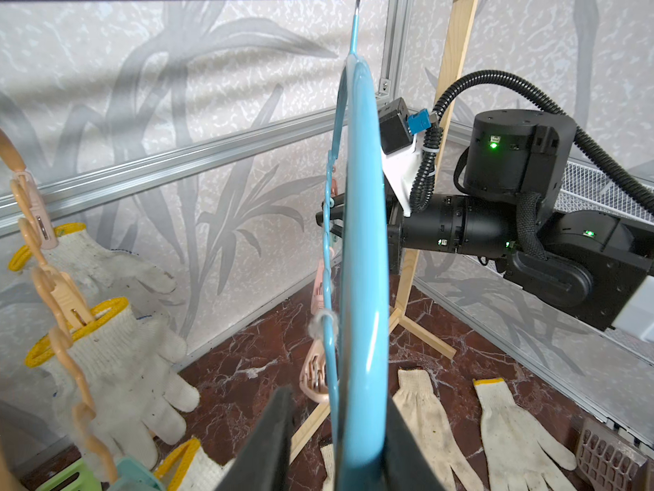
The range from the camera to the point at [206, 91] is 41 centimetres.
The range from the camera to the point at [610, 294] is 20 centimetres.
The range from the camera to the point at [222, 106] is 43 centimetres.
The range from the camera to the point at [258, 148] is 46 centimetres.
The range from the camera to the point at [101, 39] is 31 centimetres.
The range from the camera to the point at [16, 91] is 29 centimetres.
